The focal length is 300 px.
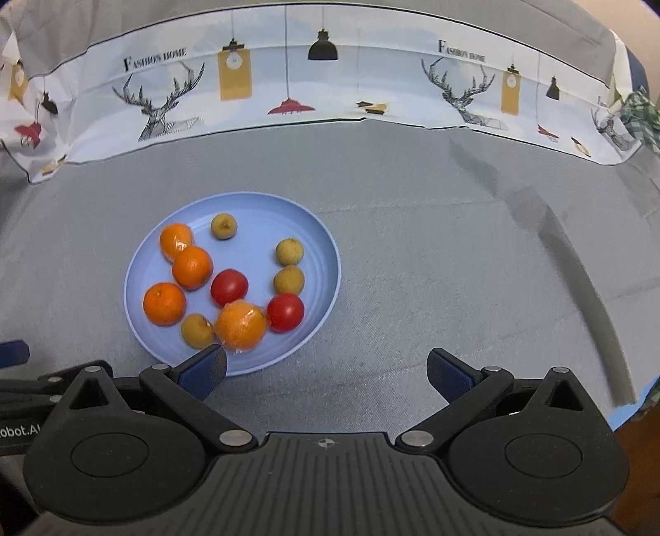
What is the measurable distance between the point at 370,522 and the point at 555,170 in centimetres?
67.2

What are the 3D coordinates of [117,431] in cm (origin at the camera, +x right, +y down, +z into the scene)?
(-4.6, 3.4, 4.9)

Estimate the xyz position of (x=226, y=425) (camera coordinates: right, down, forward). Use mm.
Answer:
(-23, 34, 61)

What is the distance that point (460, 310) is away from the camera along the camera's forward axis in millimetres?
269

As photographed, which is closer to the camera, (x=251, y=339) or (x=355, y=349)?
(x=251, y=339)

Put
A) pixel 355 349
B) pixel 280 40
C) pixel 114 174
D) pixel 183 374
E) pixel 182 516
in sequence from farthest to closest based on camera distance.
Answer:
pixel 280 40 → pixel 114 174 → pixel 355 349 → pixel 183 374 → pixel 182 516

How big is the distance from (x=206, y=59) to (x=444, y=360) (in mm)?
611

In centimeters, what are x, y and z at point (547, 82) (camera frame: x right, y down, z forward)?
(57.4, -50.6, 52.7)

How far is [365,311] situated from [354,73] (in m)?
0.489

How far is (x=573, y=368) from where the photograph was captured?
0.756 ft

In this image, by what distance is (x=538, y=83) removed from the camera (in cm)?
53.0

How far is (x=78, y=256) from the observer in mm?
278

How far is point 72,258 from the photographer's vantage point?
0.276m

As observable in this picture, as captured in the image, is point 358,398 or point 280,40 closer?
point 358,398

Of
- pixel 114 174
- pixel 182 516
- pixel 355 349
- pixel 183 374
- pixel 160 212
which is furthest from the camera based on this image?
pixel 114 174

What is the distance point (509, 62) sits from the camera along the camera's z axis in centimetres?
49.7

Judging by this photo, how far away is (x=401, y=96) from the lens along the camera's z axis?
21.25 inches

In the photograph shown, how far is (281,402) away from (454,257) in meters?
0.224

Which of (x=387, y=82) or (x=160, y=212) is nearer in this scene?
(x=160, y=212)

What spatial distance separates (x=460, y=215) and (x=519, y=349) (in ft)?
0.585

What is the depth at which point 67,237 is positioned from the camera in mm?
292

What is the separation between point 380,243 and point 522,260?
0.178m

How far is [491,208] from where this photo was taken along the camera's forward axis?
0.362m
